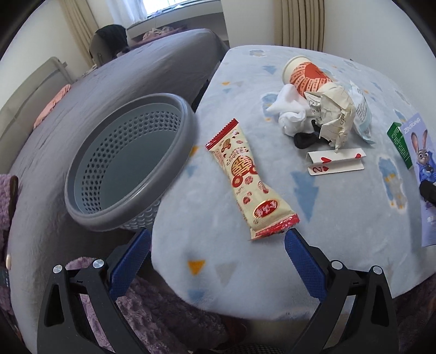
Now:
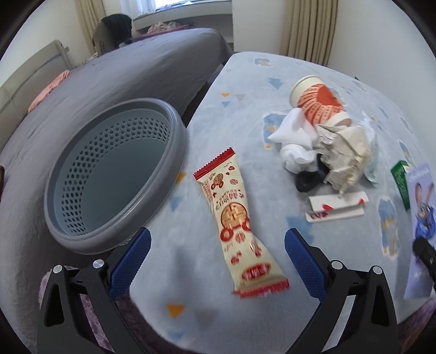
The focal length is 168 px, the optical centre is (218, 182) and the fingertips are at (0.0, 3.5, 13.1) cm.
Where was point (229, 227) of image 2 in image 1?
[239, 174]
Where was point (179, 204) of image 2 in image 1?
[195, 171]
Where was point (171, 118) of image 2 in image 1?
[181, 105]
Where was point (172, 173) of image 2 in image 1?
[186, 148]
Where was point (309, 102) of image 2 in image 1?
[299, 79]
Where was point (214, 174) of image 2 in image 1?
[223, 141]
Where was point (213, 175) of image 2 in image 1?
[222, 142]
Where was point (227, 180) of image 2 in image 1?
[233, 142]
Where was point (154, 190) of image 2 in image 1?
[170, 162]
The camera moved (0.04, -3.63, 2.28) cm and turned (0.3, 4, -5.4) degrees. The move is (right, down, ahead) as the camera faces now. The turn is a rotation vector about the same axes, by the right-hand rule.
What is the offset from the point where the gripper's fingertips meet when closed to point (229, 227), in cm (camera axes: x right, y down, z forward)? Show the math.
Same point in image 1: (239, 174)
Lens distortion: small
With the camera's turn undone = (239, 174) rotated by (-0.3, -4, 5.4) degrees = (228, 176)
Shift in y = 176 - 227 = -51 px
Pixels from centre = 176 - 182 = -6 px
Depth = (focal length · move down - pixels from centre · move ahead) / shift = (168 · (-3.63) - (-6) · 2.28) / (-51) = (-609.84 - (-13.68)) / (-51) = -596.16 / (-51) = 11.7 cm
Right of the camera = (x - centre x) · depth / focal length = (229 - 218) · 11.7 / 168 = 0.8 cm
Down from the camera = (y - centre y) · depth / focal length = (227 - 182) · 11.7 / 168 = 3.1 cm
From the fingertips = (right, down, depth) - fingertips = (0.8, 3.1, 11.7) - (0.0, 3.5, 13.1) = (0.8, -0.4, -1.4) cm
Between the fingers? yes
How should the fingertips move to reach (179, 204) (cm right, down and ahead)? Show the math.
Same point in image 1: (195, 171)
Lens distortion: small
With the camera's turn undone = (195, 171) rotated by (-0.3, -4, 5.4) degrees = (184, 169)
Shift in y = 169 - 204 = -35 px
Pixels from centre = 169 - 182 = -13 px
Depth = (focal length · move down - pixels from centre · move ahead) / shift = (168 · (-3.63) - (-13) · 2.28) / (-35) = (-609.84 - (-29.64)) / (-35) = -580.2 / (-35) = 16.6 cm
Right of the camera = (x - centre x) · depth / focal length = (179 - 218) · 16.6 / 168 = -3.9 cm
Down from the camera = (y - centre y) · depth / focal length = (204 - 182) · 16.6 / 168 = 2.2 cm
From the fingertips = (right, down, depth) - fingertips = (-3.9, 2.2, 16.6) - (0.0, 3.5, 13.1) = (-3.9, -1.3, 3.5) cm
Between the fingers? no
